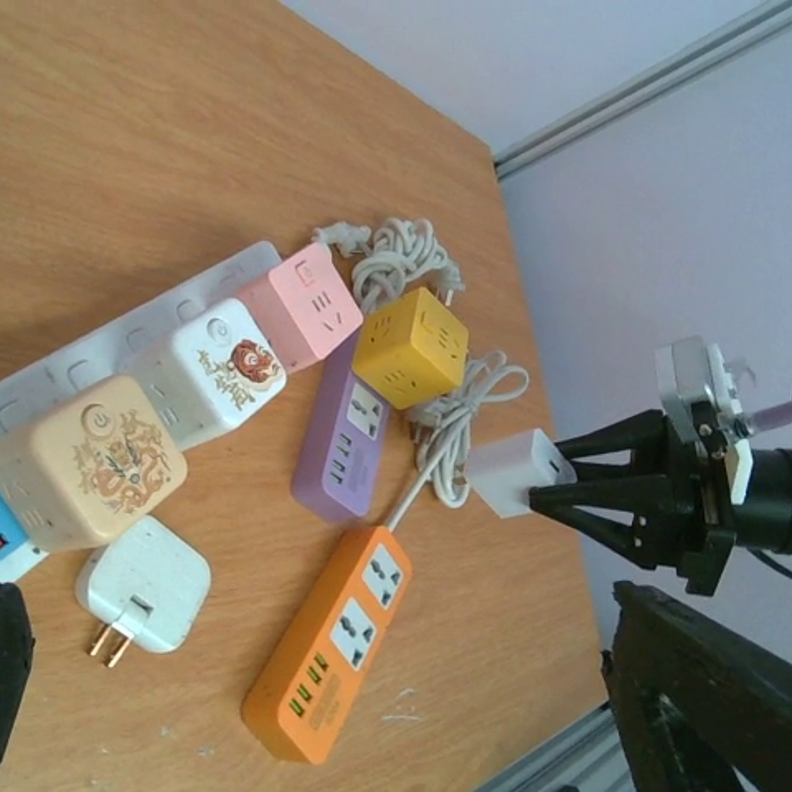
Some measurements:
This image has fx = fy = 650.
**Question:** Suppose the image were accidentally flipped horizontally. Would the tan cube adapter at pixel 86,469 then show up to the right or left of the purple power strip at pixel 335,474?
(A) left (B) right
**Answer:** B

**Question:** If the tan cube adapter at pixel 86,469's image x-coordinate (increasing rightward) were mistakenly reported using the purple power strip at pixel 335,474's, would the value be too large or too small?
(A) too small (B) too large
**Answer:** B

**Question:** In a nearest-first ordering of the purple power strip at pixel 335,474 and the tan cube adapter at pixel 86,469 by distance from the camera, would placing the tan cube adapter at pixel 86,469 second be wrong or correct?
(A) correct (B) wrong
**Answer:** B

